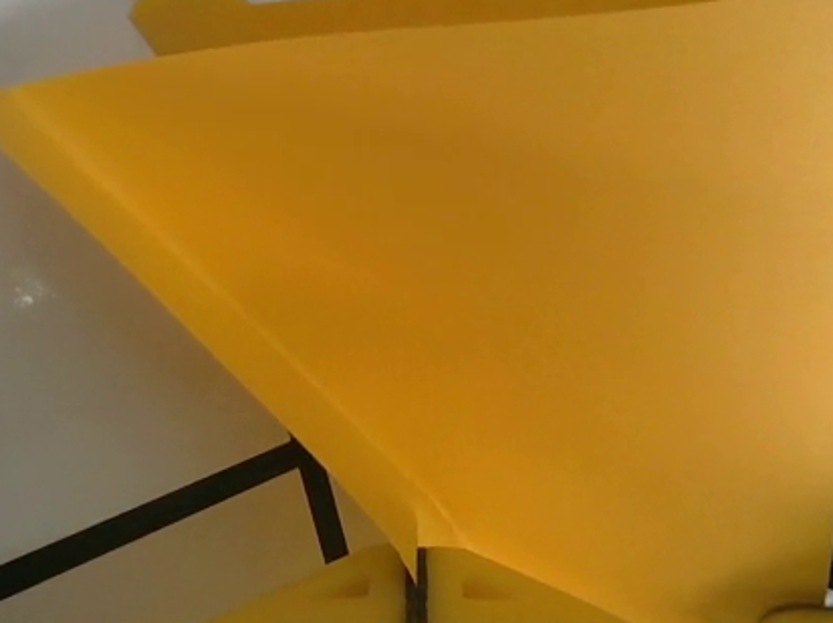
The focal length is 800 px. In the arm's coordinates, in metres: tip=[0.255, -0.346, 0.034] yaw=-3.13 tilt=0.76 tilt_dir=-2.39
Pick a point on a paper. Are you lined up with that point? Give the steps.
Paper: at (527, 240)
Going straight down, the gripper lands at: (316, 539)
Gap right in the image: about 0.002 m
Gap up in the image: about 0.040 m
Image right, in the arm's axes = (cos(yaw), sin(yaw)) = (cos(-3.13), sin(-3.13)) = (-1.000, -0.012)
Image up, in the arm's axes = (-sin(yaw), cos(yaw)) = (0.012, -1.000)
Move = gap right * image right + gap up * image up = 0.002 * (-1.000, -0.012) + 0.040 * (0.012, -1.000) = (-0.002, -0.040) m
Goal = tip + move = (0.255, -0.346) + (-0.002, -0.040) = (0.253, -0.386) m
Distance to move = sqrt((-0.002)^2 + (-0.040)^2) = 0.040 m
Lined up (within 0.02 m)? 0.040 >= 0.02, so no
